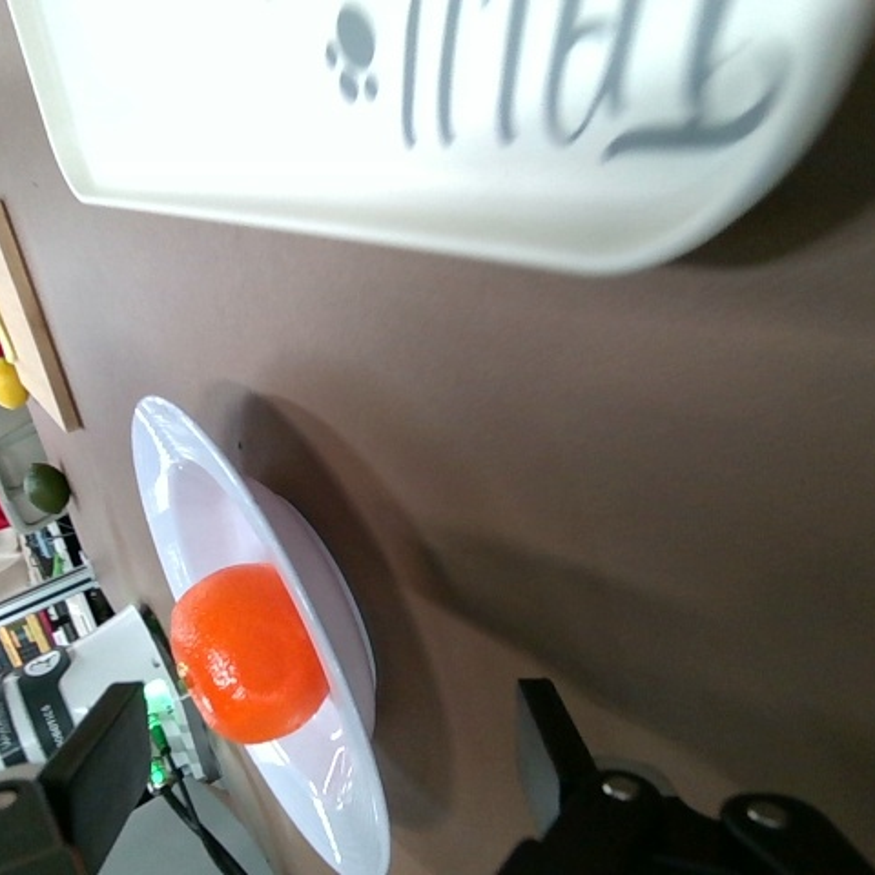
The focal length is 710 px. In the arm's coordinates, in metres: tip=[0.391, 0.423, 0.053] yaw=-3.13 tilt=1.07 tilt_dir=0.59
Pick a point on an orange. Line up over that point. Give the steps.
Orange: pixel (243, 651)
Where the gripper would land: (503, 599)
Offset right in the picture: about -0.078 m
Offset up in the picture: about -0.069 m
Picture right, in the arm's axes = (cos(yaw), sin(yaw)) = (cos(-3.13), sin(-3.13)) = (-1.000, -0.012)
Picture up, in the arm's axes = (-sin(yaw), cos(yaw)) = (0.012, -1.000)
Move = offset right * picture right + offset up * picture up = -0.078 * (-1.000, -0.012) + (-0.069) * (0.012, -1.000) = (0.077, 0.070) m
Goal = tip + move = (0.391, 0.423) + (0.077, 0.070) = (0.468, 0.493) m
Distance to move = sqrt(0.077^2 + 0.070^2) = 0.104 m
Lined up already (within 0.02 m)? 0.104 >= 0.02, so no
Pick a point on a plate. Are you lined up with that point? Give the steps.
Plate: pixel (206, 518)
Where the gripper would land: (503, 599)
Offset right in the picture: about -0.174 m
Offset up in the picture: about -0.087 m (as if seen from straight overhead; perspective puts the point's pixel above the landing spot)
Picture right, in the arm's axes = (cos(yaw), sin(yaw)) = (cos(-3.13), sin(-3.13)) = (-1.000, -0.012)
Picture up, in the arm's axes = (-sin(yaw), cos(yaw)) = (0.012, -1.000)
Move = offset right * picture right + offset up * picture up = -0.174 * (-1.000, -0.012) + (-0.087) * (0.012, -1.000) = (0.173, 0.089) m
Goal = tip + move = (0.391, 0.423) + (0.173, 0.089) = (0.564, 0.512) m
Distance to move = sqrt(0.173^2 + 0.089^2) = 0.195 m
Lined up (within 0.02 m)? 0.195 >= 0.02, so no
